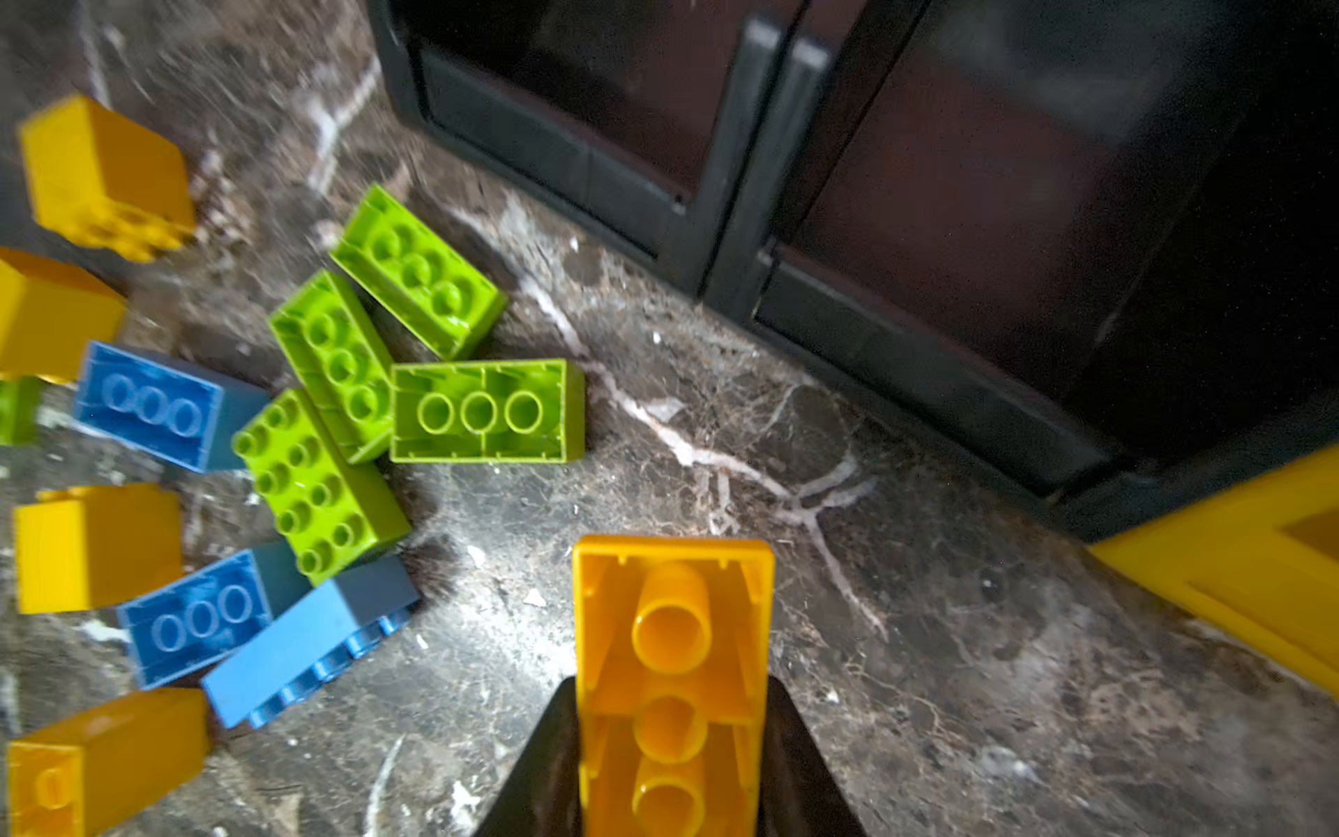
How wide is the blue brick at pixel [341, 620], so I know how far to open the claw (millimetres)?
27 millimetres
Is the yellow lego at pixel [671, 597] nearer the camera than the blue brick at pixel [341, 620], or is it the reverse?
The yellow lego
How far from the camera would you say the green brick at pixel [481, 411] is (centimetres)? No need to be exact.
16 centimetres
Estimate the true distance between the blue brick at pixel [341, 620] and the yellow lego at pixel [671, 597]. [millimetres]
144 millimetres
